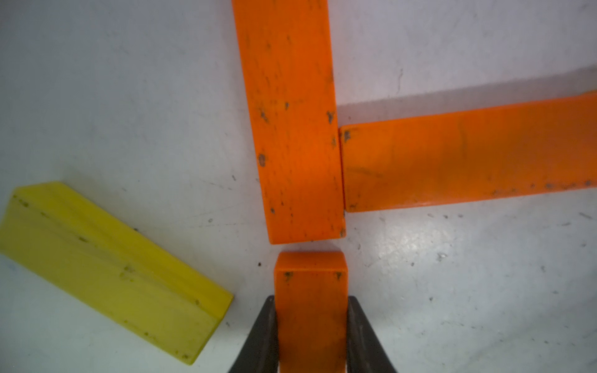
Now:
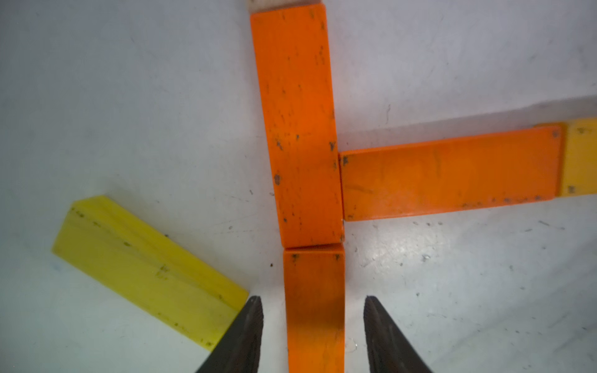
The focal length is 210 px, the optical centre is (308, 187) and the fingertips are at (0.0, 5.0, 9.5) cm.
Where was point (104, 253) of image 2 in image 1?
[55, 250]
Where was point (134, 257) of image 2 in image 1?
[91, 254]
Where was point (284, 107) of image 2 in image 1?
[269, 66]
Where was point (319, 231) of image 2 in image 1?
[314, 224]
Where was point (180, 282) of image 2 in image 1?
[148, 285]
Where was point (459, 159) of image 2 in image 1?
[491, 134]
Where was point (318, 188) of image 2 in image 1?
[313, 171]
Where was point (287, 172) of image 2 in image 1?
[274, 151]
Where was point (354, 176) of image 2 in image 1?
[358, 156]
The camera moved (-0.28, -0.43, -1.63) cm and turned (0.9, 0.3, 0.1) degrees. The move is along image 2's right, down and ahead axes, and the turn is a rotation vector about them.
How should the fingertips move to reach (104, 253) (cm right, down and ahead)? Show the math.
In image 1: (55, 250)
Lens distortion: small
Without the rotation = (55, 250) rotated by (-0.9, -0.3, -0.1) degrees = (51, 254)
Shift in x = 51 - 104 = -53 px
Pixels from centre = 51 - 308 = -257 px
Depth = (focal length * move right - pixels from centre * move ahead) / shift = (210 * (-0.28) - (-257) * (-1.63)) / (-53) = (-58.8 - 418.91) / (-53) = -477.71 / (-53) = 9.0 cm
Right of the camera = (x - centre x) * depth / focal length = (104 - 308) * 9.0 / 210 = -8.7 cm
Down from the camera = (y - centre y) * depth / focal length = (253 - 187) * 9.0 / 210 = 2.8 cm
From the fingertips = (right, down, depth) - fingertips = (-8.7, 2.8, 9.0) - (0.0, 5.0, 9.5) = (-8.7, -2.2, -0.5) cm
Would closing now pinch that exact spot? no
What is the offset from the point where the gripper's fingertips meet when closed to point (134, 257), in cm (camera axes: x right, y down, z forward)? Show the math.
In image 1: (91, 254)
Lens distortion: small
Without the rotation = (91, 254) rotated by (-0.9, -0.3, -0.1) degrees = (88, 258)
Shift in x = 88 - 134 = -46 px
Pixels from centre = 88 - 308 = -220 px
Depth = (focal length * move right - pixels from centre * move ahead) / shift = (210 * (-0.28) - (-220) * (-1.63)) / (-46) = (-58.8 - 358.6) / (-46) = -417.4 / (-46) = 9.1 cm
Right of the camera = (x - centre x) * depth / focal length = (134 - 308) * 9.1 / 210 = -7.5 cm
Down from the camera = (y - centre y) * depth / focal length = (257 - 187) * 9.1 / 210 = 3.0 cm
From the fingertips = (right, down, depth) - fingertips = (-7.5, 3.0, 9.1) - (0.0, 5.0, 9.5) = (-7.5, -2.0, -0.4) cm
Would closing now pinch that exact spot? no
